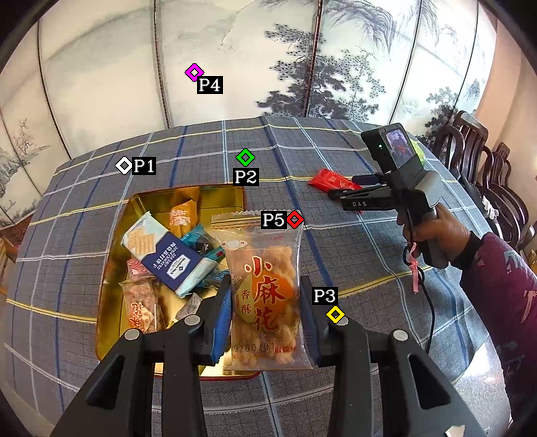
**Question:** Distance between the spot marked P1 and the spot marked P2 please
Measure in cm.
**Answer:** 29.5

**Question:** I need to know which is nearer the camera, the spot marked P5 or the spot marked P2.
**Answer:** spot marked P5

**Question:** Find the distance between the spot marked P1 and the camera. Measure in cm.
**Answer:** 38.6

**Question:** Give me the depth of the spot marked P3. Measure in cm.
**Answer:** 8.1

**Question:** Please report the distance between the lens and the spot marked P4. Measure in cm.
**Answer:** 48.5

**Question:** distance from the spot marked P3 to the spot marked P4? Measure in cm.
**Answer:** 71.3

